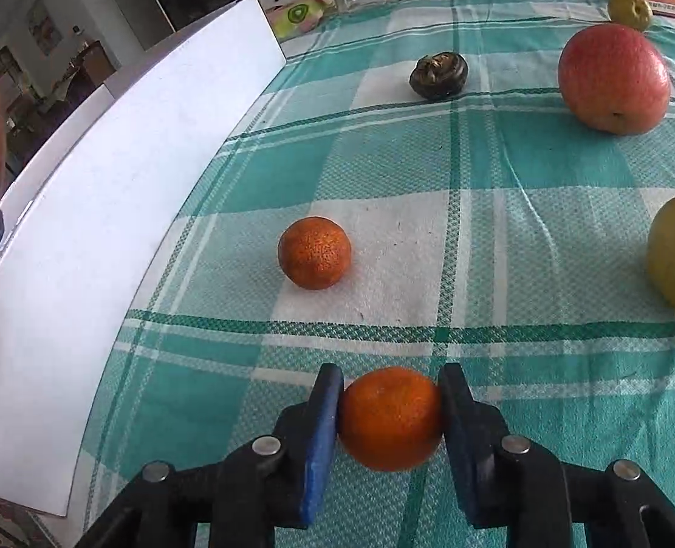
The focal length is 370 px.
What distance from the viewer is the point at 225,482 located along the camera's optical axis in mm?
66

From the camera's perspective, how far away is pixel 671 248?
0.294 feet

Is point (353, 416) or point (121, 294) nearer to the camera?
point (353, 416)

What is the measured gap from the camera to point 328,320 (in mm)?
159

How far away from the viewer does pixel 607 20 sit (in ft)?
0.803

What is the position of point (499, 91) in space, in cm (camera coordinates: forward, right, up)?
(21.6, 10.6, 12.6)

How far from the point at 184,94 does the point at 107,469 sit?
275 mm

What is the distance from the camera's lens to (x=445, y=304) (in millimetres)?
143

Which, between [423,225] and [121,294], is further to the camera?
[121,294]

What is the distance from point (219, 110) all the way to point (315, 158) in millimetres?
137

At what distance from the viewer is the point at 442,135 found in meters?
0.205

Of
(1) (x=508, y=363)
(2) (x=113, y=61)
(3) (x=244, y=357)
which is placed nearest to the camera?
(1) (x=508, y=363)

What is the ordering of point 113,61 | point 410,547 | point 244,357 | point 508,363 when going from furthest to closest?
point 113,61 → point 244,357 → point 508,363 → point 410,547

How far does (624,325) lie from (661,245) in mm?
33

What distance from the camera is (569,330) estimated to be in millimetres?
116

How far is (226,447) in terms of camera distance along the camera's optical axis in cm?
14.2

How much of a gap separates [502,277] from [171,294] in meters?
0.185

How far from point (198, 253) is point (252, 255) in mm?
47

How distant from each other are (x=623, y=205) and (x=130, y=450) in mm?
275

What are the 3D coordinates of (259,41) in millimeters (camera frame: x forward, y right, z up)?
(339, -92, 247)

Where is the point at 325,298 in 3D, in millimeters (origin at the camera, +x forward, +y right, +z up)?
(167, -5, -11)

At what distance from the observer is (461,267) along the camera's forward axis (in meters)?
0.150

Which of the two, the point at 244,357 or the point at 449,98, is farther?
the point at 449,98
